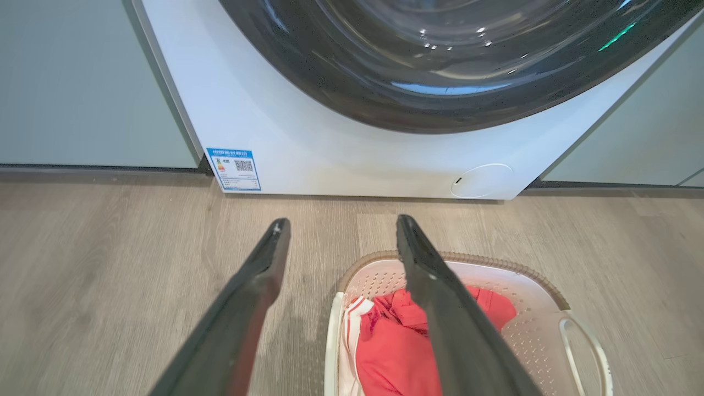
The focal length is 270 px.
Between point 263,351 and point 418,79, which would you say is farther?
point 263,351

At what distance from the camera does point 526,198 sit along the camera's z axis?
2.093ft

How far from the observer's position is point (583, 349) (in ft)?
0.96

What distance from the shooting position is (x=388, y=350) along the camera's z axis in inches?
13.74

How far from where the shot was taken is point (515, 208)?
2.013 feet

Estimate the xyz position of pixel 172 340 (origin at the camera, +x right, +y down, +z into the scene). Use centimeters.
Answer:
(-26.0, 22.1, 38.5)

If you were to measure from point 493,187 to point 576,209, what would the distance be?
28.6 cm

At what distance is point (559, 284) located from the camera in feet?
1.69

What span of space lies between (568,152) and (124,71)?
2.274 ft

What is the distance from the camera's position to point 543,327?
34.1 centimetres

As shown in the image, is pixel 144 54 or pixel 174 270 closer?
pixel 144 54

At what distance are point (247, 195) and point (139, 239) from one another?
19.9cm

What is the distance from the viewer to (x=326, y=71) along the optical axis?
11.17 inches

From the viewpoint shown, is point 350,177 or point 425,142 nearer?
point 425,142

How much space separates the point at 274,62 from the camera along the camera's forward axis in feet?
0.89

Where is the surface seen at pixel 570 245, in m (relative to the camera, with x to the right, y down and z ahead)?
(0.482, 0.121, 0.575)

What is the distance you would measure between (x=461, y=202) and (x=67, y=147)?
0.72 meters

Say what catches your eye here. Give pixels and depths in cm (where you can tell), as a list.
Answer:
- washing machine [341,160]: 44.6 cm
- laundry basket [527,330]: 36.0 cm
- dark glass door [440,54]
- wooden floor [110,264]: 43.8 cm
- blue label [235,169]: 45.4 cm
- white handle [594,347]: 28.3 cm
